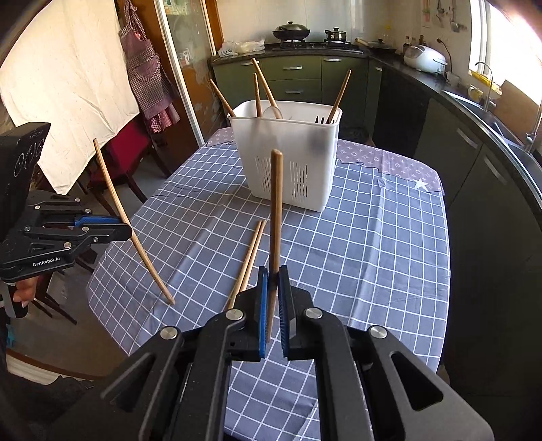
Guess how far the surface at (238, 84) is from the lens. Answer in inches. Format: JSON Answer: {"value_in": 57.1}
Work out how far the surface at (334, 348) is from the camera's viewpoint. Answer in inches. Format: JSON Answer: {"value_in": 2.3}
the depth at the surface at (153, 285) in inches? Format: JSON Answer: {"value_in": 11.2}
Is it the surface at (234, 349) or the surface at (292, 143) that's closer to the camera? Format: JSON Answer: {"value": "surface at (234, 349)"}
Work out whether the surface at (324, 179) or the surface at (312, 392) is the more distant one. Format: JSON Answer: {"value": "surface at (324, 179)"}
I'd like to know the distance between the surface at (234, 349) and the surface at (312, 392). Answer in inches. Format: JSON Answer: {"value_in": 7.7}
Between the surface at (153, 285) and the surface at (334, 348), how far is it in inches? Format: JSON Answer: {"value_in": 12.1}
